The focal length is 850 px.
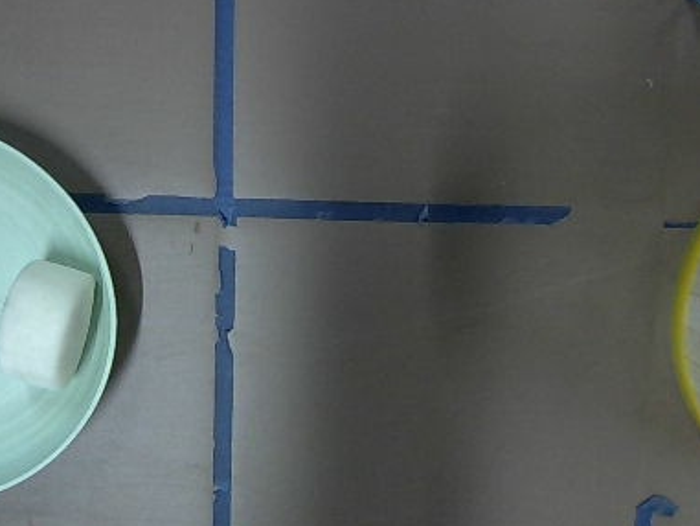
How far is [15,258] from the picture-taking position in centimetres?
45.1

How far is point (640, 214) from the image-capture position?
0.462 meters

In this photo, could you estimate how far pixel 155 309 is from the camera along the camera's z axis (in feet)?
1.514

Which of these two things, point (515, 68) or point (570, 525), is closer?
point (515, 68)

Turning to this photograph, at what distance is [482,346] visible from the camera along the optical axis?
18.52 inches

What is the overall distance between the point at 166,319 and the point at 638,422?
270 millimetres

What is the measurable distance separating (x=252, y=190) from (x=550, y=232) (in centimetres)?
16.3

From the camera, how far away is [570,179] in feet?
1.503

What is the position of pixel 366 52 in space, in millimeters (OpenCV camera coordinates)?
(9, -110, 445)

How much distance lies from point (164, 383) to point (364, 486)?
0.126 metres

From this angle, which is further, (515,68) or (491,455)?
(491,455)

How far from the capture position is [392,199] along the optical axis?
1.498 feet

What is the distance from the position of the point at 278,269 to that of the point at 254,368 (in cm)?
5.7

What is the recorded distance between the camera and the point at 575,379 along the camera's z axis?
47.5 cm

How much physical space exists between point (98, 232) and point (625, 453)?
1.041 ft

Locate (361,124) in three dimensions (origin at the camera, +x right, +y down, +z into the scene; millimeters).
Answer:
(6, -74, 450)

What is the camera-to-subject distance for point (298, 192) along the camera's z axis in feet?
1.490

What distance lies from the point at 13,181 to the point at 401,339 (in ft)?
0.725

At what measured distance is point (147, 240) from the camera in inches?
17.94

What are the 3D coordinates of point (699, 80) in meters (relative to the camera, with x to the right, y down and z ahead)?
(0.186, -0.098, 0.452)

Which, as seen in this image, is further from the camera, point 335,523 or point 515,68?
point 335,523
